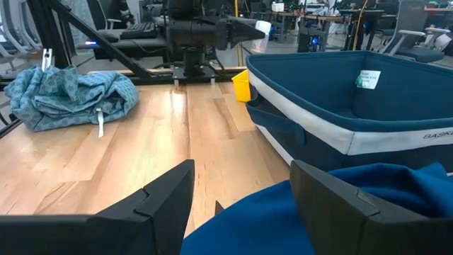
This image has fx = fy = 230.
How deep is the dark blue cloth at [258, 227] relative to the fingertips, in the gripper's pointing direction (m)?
0.011 m

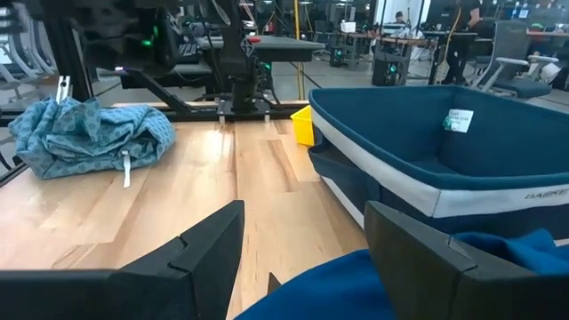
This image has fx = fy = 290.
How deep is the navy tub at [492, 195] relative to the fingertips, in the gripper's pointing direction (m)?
0.084 m

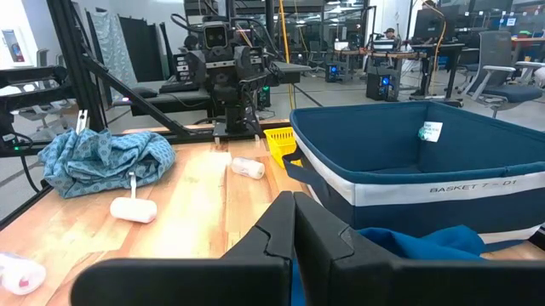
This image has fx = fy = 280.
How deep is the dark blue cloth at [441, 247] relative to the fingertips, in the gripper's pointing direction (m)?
0.038 m

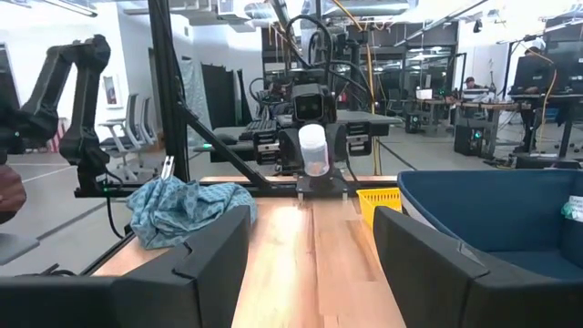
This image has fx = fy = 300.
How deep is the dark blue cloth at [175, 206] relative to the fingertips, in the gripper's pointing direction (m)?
0.350 m

